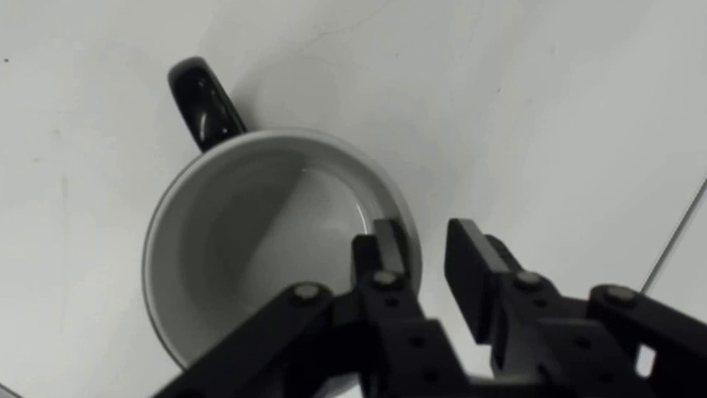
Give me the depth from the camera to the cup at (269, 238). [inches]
around 8.4 in
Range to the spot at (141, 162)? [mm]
around 254 mm
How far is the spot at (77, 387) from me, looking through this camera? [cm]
around 25.0 cm
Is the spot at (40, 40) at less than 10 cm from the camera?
nope
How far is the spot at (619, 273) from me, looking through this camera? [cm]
around 26.7 cm
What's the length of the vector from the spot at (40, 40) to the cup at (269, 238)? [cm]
around 15.5 cm
